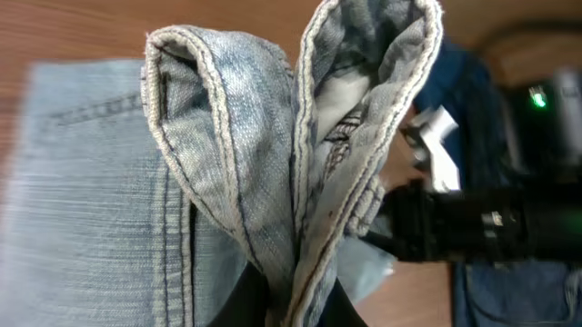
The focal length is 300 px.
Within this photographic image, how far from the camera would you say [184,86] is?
8.9 cm

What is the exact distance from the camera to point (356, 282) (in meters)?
0.303

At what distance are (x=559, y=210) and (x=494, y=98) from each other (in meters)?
0.353

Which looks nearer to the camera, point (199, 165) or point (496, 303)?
point (199, 165)

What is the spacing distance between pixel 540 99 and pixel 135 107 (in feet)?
0.955

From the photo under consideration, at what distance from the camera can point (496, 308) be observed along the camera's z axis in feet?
1.280

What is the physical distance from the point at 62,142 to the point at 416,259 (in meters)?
0.276

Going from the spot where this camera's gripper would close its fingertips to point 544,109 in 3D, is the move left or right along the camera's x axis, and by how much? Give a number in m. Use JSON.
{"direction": "right", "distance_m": 0.159}

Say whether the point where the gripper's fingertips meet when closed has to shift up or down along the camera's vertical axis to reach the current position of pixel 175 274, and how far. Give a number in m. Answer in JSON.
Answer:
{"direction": "down", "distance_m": 0.050}

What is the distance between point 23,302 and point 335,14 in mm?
235

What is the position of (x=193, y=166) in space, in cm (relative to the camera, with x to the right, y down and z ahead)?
(-3.1, 0.1, 9.1)

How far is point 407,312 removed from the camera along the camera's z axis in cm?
33.5

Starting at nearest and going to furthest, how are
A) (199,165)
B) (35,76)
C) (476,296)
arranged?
(199,165) → (35,76) → (476,296)

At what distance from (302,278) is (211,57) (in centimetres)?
6.6

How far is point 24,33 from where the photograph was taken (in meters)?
0.215

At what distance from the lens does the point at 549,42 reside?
2.001ft

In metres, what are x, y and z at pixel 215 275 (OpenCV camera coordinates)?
(-0.062, 0.091, 0.240)

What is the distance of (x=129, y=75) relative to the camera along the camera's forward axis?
24.6 cm

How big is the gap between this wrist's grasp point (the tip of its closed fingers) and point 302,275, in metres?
0.016

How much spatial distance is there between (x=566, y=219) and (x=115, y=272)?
30.1 centimetres

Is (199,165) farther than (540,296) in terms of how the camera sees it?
No

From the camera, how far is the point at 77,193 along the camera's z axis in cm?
20.6

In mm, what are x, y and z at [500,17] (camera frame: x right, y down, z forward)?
(389, -275, 546)

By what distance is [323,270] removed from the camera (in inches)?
2.99

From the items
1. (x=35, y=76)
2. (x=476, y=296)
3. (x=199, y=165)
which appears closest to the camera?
(x=199, y=165)

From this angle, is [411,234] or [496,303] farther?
[496,303]

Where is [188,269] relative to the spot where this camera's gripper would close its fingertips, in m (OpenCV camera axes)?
(-0.080, 0.048, 0.134)
